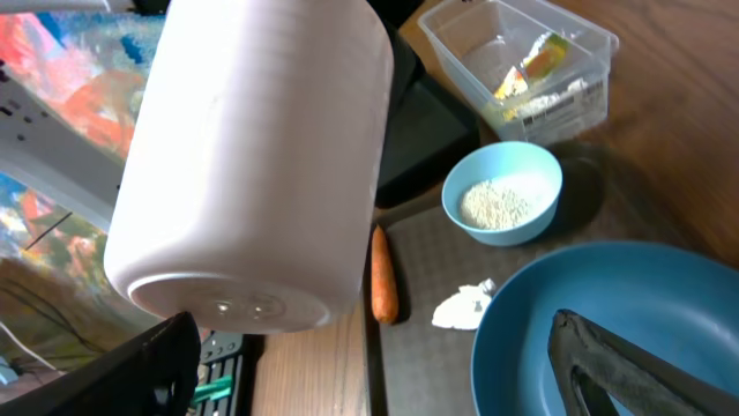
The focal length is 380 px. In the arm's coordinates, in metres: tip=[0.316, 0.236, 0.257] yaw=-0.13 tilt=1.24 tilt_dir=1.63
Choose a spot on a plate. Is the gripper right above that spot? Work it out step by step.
Plate: at (658, 294)
Going straight down, the gripper lands: below the picture
Error right in the picture ≈ 0.122 m
Error up in the picture ≈ 0.110 m
Picture right, in the arm's axes = (cos(yaw), sin(yaw)) = (cos(-0.13), sin(-0.13)) = (0.992, -0.130)
Picture up, in the arm's axes = (-sin(yaw), cos(yaw)) = (0.130, 0.992)
Move = error right × picture right + error up × picture up = 0.122 × (0.992, -0.130) + 0.110 × (0.130, 0.992) = (0.135, 0.093) m
Goal = tip + move = (0.316, 0.236) + (0.135, 0.093) = (0.451, 0.329) m
Length of the move = √(0.135² + 0.093²) = 0.164 m
Lined up (within 0.02 m)? 0.164 ≥ 0.02, so no
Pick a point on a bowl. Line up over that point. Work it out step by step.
Bowl: at (516, 161)
Going straight down, the gripper lands: below the picture
Error right in the picture ≈ 0.063 m
Error up in the picture ≈ 0.283 m
Picture right, in the arm's axes = (cos(yaw), sin(yaw)) = (cos(-0.13), sin(-0.13)) = (0.992, -0.130)
Picture up, in the arm's axes = (-sin(yaw), cos(yaw)) = (0.130, 0.992)
Move = error right × picture right + error up × picture up = 0.063 × (0.992, -0.130) + 0.283 × (0.130, 0.992) = (0.099, 0.273) m
Goal = tip + move = (0.316, 0.236) + (0.099, 0.273) = (0.415, 0.509) m
Length of the move = √(0.099² + 0.273²) = 0.290 m
Already lined up (within 0.02 m)? 0.290 ≥ 0.02, so no
